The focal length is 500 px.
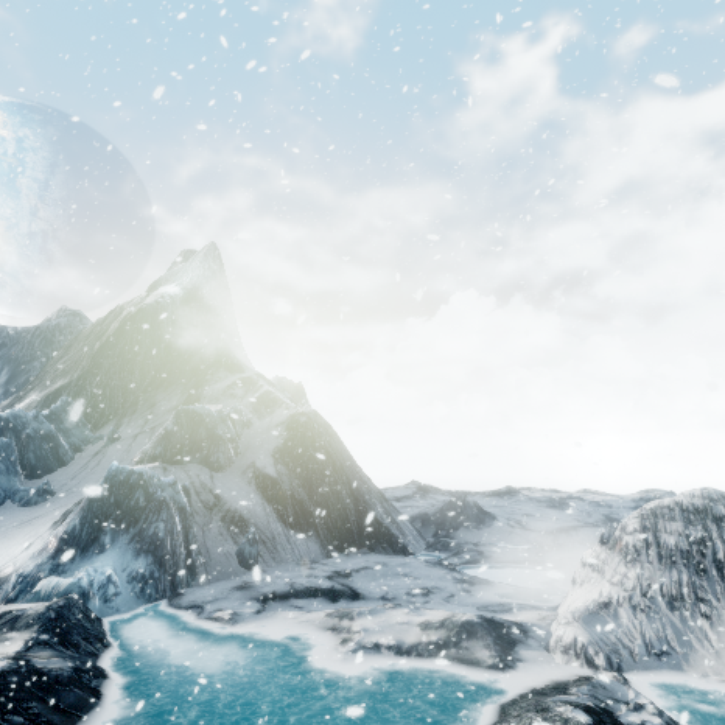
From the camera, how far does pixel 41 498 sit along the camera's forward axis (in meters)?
31.9

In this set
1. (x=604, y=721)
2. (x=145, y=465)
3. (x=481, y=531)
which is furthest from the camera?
(x=481, y=531)

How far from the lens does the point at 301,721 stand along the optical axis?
12123 millimetres

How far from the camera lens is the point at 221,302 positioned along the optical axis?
199 ft

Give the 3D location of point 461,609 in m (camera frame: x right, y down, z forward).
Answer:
(4.16, 10.43, 20.77)

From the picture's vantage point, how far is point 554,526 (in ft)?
145

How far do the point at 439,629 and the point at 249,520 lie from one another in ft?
53.6

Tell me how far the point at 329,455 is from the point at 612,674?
2591 cm

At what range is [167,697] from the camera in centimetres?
1348

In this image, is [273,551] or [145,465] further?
[145,465]

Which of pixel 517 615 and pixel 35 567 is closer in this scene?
pixel 517 615

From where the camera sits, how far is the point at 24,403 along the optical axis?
1730 inches

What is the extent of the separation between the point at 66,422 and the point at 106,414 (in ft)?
11.3

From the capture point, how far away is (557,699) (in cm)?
1158

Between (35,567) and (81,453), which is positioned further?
(81,453)

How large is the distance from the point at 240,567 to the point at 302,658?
40.5 ft

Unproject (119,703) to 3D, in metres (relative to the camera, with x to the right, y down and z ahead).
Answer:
(-6.22, 8.76, 12.71)

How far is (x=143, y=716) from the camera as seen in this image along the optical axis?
487 inches

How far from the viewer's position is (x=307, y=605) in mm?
20933

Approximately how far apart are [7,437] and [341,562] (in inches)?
1057

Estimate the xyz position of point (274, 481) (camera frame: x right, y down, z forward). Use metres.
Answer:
(-5.99, 8.21, 33.97)

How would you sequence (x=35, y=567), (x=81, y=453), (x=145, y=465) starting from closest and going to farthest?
(x=35, y=567)
(x=145, y=465)
(x=81, y=453)

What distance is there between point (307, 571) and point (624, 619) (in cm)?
1572
